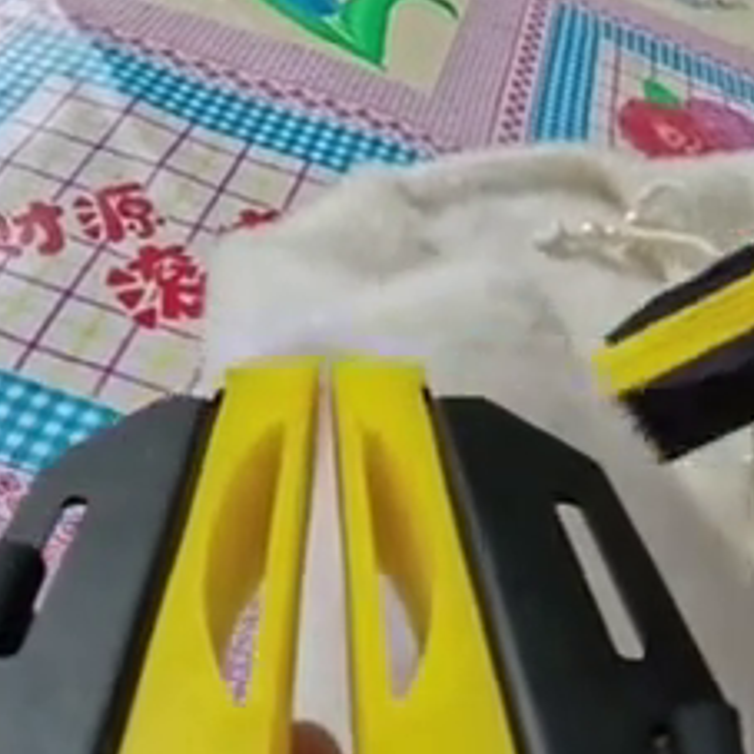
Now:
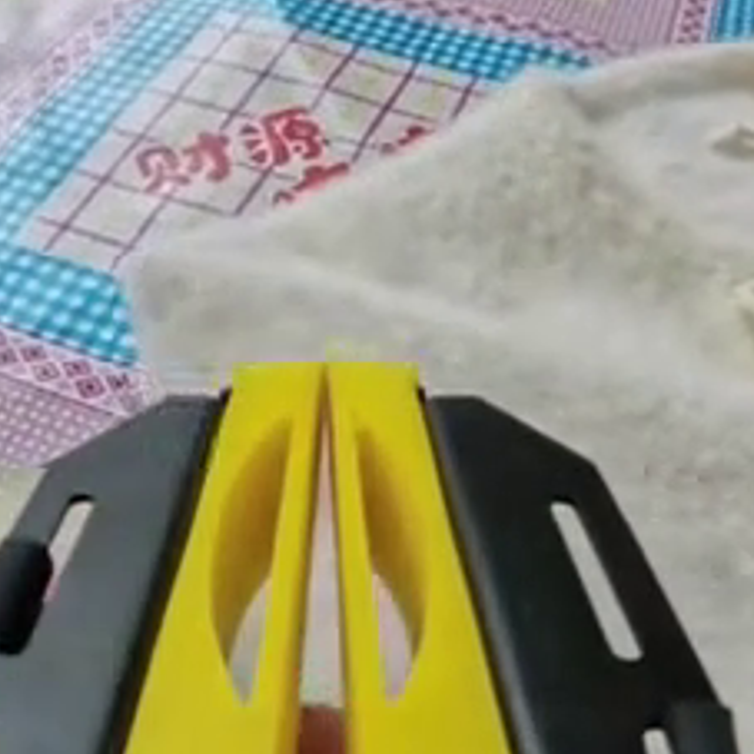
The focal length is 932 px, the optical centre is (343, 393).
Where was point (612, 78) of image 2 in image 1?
[440, 173]
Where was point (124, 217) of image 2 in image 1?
out of view
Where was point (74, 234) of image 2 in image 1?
out of view
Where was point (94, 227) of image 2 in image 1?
out of view
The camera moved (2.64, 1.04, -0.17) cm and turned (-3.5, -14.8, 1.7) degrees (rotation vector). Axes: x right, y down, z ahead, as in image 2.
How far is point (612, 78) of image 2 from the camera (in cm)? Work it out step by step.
Same point in image 1: (440, 173)
Lens distortion: too large to triangulate
Depth by eye: about 37.5 cm
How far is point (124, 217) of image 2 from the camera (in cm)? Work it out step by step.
Same point in image 1: out of view, so can't triangulate
Depth by eye: about 33.3 cm
